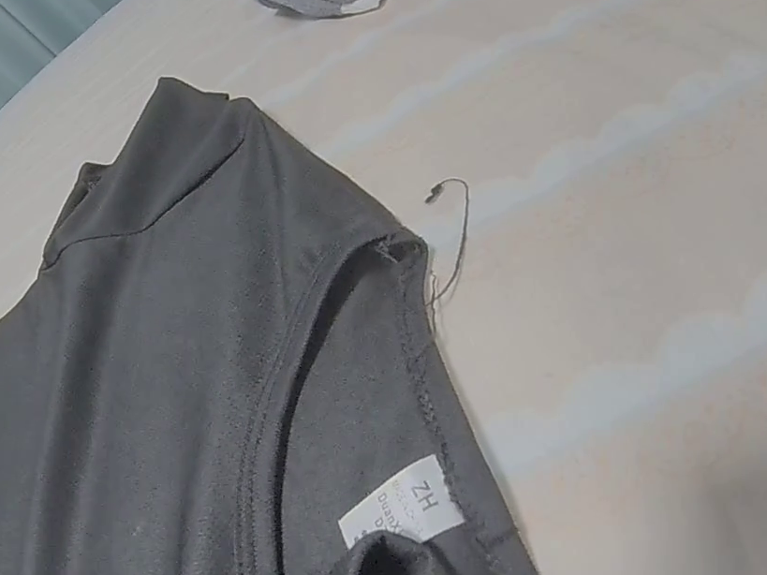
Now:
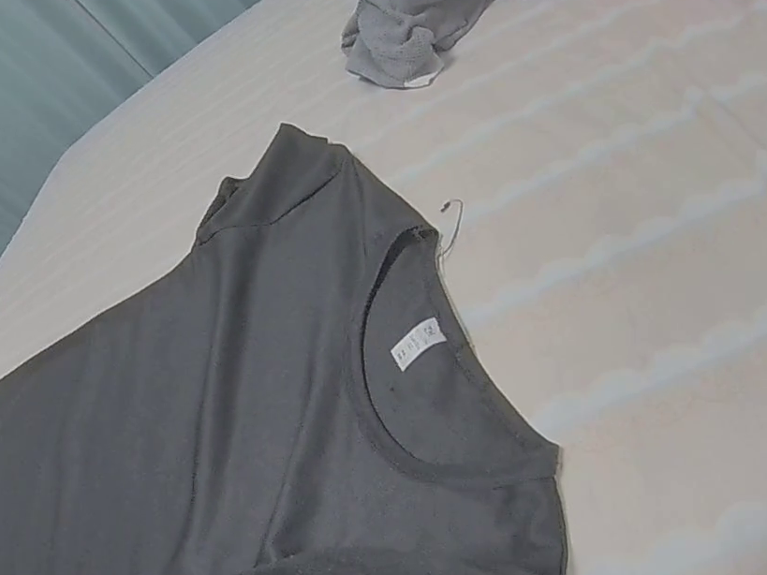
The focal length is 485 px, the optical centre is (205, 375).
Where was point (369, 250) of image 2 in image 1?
[293, 280]
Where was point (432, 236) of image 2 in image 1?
[414, 255]
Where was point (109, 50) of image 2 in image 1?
[11, 31]
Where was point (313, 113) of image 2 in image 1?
[211, 65]
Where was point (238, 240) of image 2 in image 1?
[91, 260]
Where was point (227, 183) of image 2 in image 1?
[86, 171]
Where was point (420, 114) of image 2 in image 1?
[369, 46]
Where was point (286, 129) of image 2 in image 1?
[167, 85]
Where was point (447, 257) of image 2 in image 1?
[448, 297]
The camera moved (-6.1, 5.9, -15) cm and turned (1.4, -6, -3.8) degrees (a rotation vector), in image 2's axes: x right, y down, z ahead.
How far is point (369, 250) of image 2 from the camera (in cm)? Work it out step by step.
In image 1: (293, 280)
Lens distortion: too large to triangulate
Depth by eye ≈ 31.5 cm
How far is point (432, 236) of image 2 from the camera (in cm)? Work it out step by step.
In image 1: (414, 255)
Lens distortion: too large to triangulate
Depth by eye ≈ 29.3 cm
